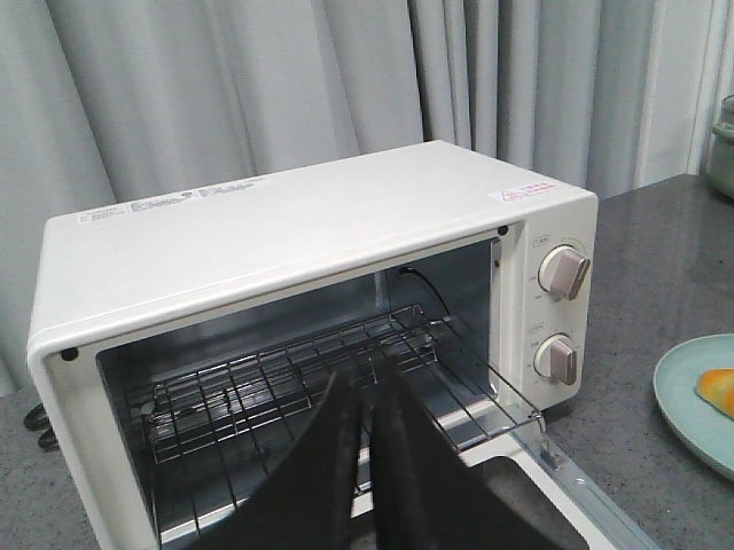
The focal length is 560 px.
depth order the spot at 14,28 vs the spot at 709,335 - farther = the spot at 709,335
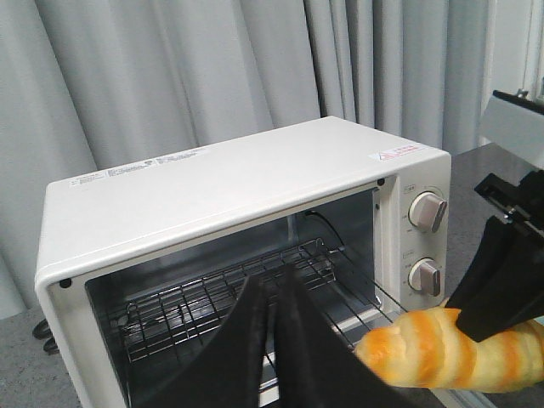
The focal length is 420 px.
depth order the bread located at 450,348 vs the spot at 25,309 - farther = the spot at 25,309
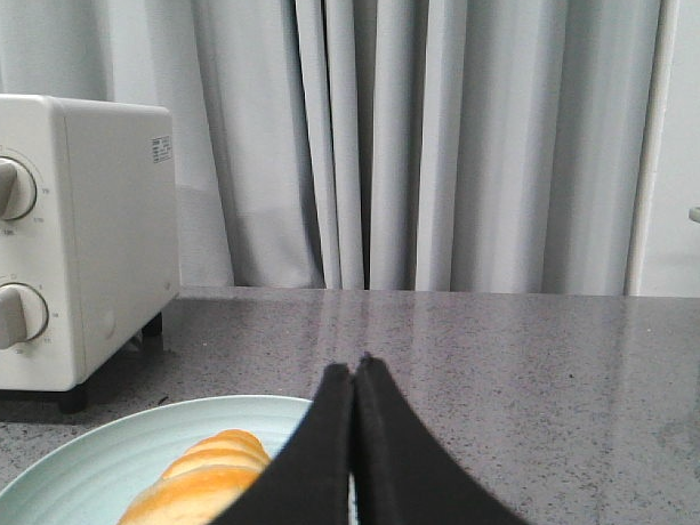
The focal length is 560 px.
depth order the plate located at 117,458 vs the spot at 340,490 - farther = the plate located at 117,458
